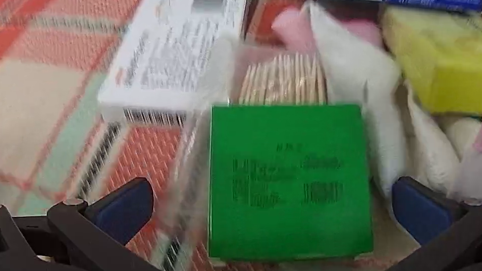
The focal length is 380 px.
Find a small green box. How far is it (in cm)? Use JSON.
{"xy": [289, 170], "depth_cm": 13.6}
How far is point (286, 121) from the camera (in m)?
0.144
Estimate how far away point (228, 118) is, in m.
0.144
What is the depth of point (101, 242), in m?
0.073
